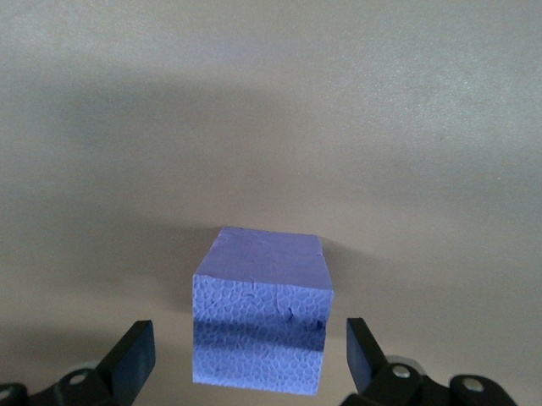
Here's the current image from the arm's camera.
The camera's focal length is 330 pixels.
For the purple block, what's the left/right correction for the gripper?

right by 0.6 centimeters

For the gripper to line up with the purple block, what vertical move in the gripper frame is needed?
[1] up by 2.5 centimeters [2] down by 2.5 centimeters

1

